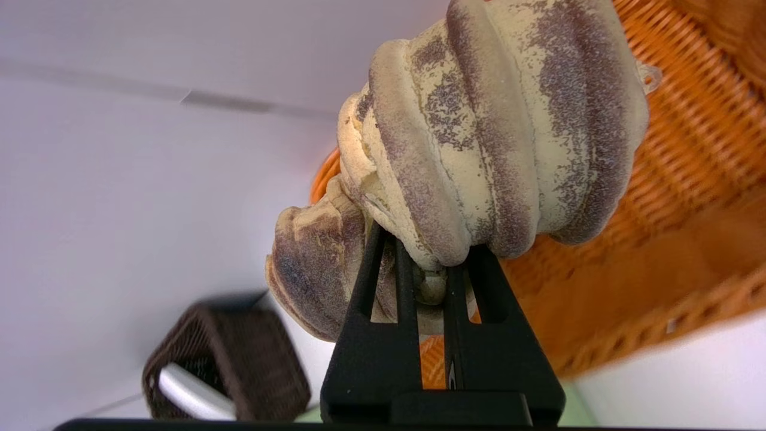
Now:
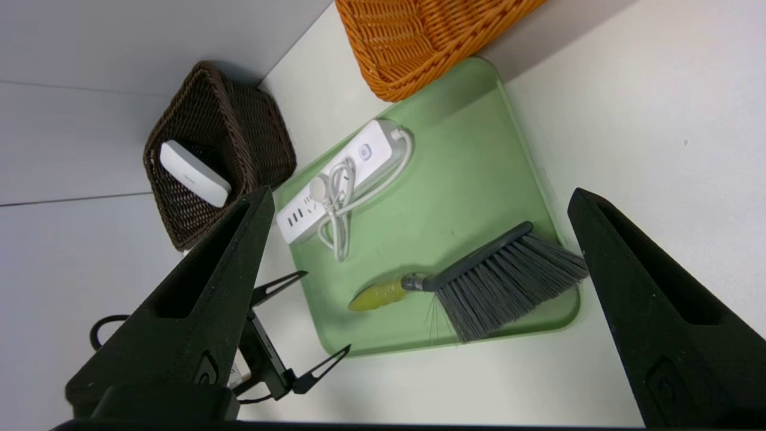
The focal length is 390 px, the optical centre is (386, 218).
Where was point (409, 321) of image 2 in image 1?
out of view
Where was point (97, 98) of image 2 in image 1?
[82, 356]
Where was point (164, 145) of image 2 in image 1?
[163, 371]
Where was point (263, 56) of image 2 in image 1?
[263, 278]
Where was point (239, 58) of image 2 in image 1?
[236, 287]
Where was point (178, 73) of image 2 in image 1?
[170, 315]
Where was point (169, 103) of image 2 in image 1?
[164, 334]
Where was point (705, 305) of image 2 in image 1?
on the gripper
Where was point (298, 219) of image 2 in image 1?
out of view
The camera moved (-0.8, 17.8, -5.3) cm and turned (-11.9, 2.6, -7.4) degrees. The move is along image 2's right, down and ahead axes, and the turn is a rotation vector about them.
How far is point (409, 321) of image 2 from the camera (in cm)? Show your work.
In image 1: out of view, so can't triangulate
Depth by eye ≈ 46.6 cm
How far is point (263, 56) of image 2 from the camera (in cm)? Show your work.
In image 1: (263, 278)
Lens distortion: small
Without the rotation = (263, 278) rotated by (11.9, -2.6, 7.4) degrees = (242, 179)
Parallax in y = 179 − 56 = 123 px
Pixels from centre = 179 − 218 = -39 px
Depth = (focal length × move down − pixels from centre × move ahead) ÷ parallax = (390 × 17.8 − (-39) × (-5.3)) ÷ 123 = (6942 − 206.7) ÷ 123 = 6735.3 ÷ 123 = 54.8 cm
